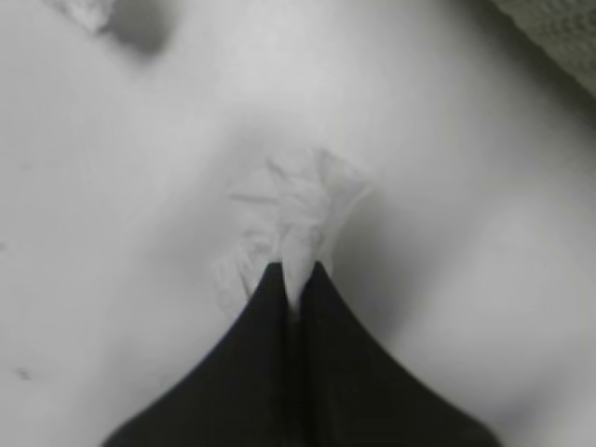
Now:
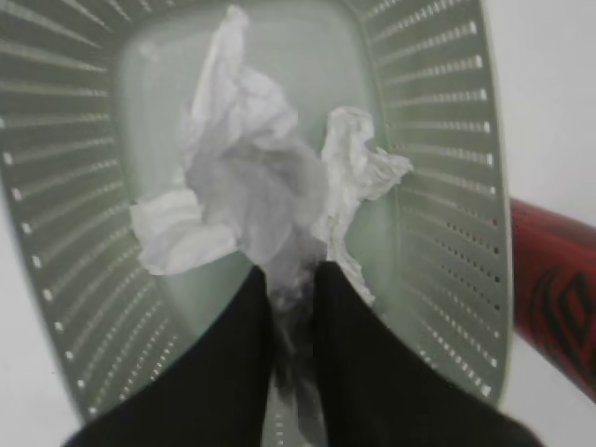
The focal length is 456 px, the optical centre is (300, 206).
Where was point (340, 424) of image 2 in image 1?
on the gripper
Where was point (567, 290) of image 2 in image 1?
out of view
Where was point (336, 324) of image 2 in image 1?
on the gripper
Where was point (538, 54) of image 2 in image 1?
out of view
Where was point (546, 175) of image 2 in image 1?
out of view
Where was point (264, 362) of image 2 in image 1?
on the gripper
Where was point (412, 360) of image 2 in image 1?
on the gripper
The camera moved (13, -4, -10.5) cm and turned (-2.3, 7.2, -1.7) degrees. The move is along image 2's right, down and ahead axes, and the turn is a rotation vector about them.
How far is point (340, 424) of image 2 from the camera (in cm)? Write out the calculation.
Match in image 1: it moves with the camera, so can't triangulate
Depth ~ 7.9 cm
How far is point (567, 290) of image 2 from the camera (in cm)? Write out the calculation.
Match in image 1: out of view, so can't triangulate
Depth ~ 17.6 cm
